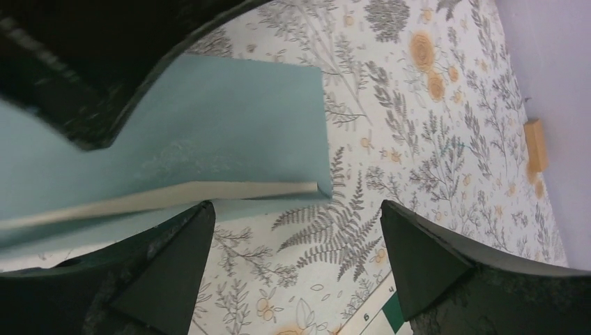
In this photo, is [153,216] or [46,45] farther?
[153,216]

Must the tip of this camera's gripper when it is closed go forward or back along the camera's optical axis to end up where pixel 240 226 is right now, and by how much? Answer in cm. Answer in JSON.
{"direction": "forward", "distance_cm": 6.4}

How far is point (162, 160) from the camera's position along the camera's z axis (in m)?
0.186

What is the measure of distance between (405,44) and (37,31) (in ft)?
0.983

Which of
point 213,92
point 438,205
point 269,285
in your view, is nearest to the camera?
point 213,92

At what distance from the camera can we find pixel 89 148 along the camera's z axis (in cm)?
12.5

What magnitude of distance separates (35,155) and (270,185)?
13.7 cm

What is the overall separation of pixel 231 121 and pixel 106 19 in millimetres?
130

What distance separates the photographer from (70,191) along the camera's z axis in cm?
16.2

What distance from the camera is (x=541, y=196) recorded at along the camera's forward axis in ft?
1.553

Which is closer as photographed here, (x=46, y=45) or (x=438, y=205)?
(x=46, y=45)

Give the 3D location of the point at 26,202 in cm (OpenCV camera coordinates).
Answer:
(-13.9, 1.6, 15.2)

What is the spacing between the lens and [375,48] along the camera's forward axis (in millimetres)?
280

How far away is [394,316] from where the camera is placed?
0.296 metres

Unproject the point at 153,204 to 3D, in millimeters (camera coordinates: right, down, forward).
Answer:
(-88, 20, 183)

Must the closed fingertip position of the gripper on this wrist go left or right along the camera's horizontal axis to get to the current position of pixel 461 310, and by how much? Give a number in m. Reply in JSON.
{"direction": "right", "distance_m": 0.042}

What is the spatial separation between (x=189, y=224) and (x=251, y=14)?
0.166 meters

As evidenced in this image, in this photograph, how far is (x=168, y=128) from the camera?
0.614 ft

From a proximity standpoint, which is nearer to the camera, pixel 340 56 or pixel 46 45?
pixel 46 45

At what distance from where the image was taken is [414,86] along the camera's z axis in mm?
310

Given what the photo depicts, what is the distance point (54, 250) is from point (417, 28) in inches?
13.86

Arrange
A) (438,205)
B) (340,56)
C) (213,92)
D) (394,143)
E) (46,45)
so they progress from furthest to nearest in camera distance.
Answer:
(438,205), (394,143), (340,56), (213,92), (46,45)

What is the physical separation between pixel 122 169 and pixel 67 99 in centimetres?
8.2

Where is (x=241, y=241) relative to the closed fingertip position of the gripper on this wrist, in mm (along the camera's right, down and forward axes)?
(-40, 32, 64)

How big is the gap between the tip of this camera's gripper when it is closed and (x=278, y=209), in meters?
0.081

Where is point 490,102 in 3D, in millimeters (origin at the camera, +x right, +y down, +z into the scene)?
(250, -88, 389)

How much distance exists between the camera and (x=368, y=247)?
0.278 meters
